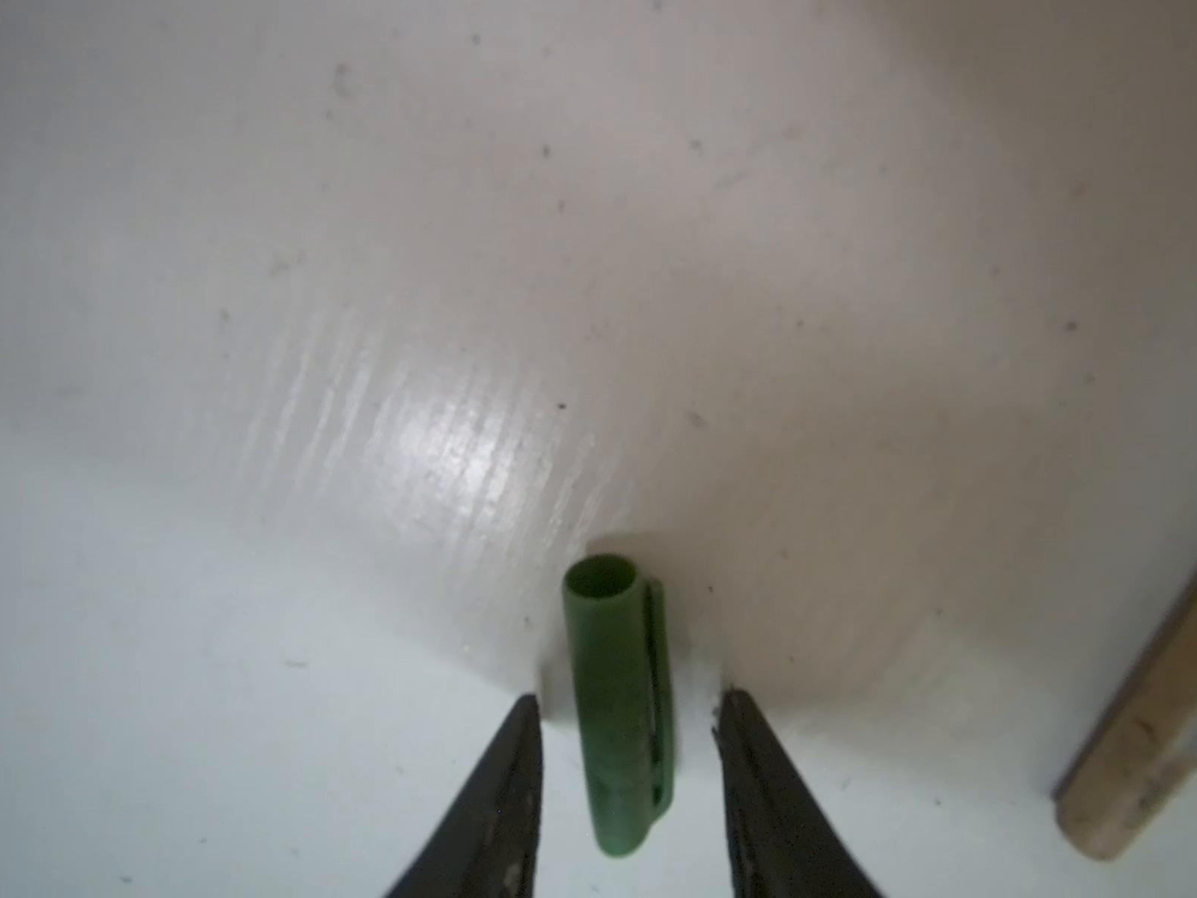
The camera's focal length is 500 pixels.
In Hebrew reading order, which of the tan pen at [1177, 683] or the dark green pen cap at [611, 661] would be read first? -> The tan pen
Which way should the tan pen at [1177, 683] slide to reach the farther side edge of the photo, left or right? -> Left
